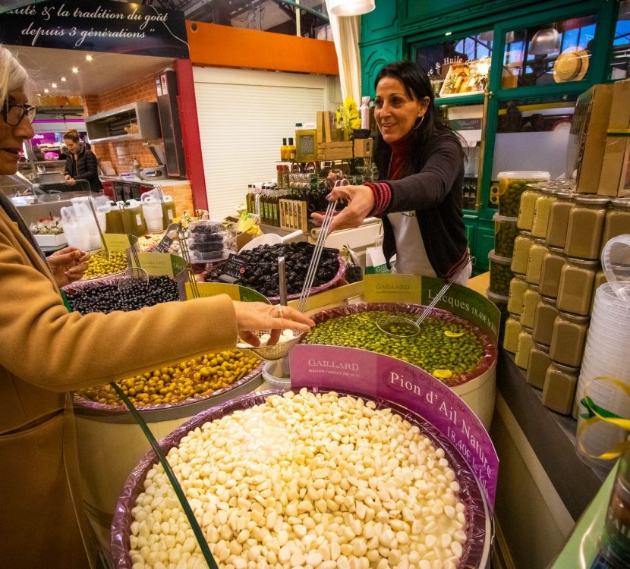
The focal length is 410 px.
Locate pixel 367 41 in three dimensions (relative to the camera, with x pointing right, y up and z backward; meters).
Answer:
(0.73, 3.34, -5.68)

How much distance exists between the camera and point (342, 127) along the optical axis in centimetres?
364

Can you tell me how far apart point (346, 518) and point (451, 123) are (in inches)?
197

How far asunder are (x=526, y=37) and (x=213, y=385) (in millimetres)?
4677

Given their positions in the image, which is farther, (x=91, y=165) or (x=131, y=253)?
(x=91, y=165)

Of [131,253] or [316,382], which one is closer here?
[316,382]

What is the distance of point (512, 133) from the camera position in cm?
443

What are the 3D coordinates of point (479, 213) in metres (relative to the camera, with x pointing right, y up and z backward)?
(1.91, 0.82, -4.80)

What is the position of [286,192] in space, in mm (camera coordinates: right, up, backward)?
(-224, 725, -3246)

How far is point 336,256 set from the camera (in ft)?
6.95

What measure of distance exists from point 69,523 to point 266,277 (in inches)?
43.1

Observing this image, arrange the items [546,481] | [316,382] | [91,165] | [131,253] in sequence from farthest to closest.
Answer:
[91,165] → [131,253] → [316,382] → [546,481]

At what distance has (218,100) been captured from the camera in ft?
21.9

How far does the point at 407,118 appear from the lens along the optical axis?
1799 mm

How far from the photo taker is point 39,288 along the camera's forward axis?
2.27 feet

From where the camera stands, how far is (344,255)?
218cm

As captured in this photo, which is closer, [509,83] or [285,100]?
[509,83]

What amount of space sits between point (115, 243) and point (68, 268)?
939 mm

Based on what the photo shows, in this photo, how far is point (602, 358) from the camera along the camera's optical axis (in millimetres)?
729

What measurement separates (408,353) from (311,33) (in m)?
8.35

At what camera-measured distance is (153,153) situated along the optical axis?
734cm

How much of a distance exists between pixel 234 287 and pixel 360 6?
11.7 feet

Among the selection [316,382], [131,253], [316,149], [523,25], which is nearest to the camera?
[316,382]
